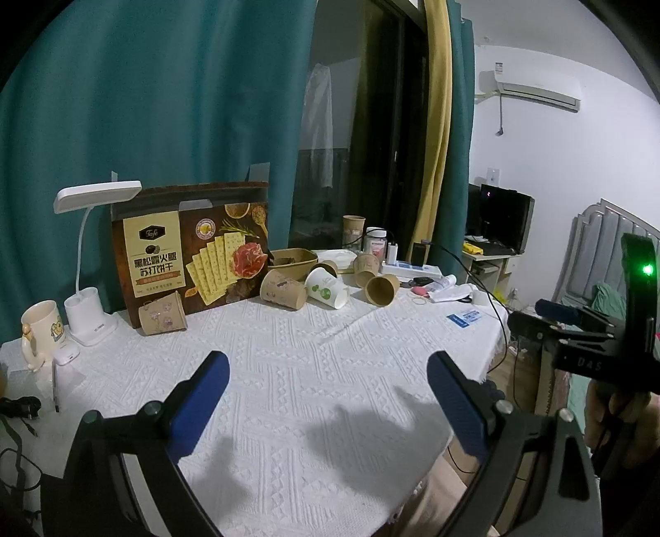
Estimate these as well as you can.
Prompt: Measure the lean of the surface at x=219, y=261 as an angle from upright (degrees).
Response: 1

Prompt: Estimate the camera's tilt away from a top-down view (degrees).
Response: 70

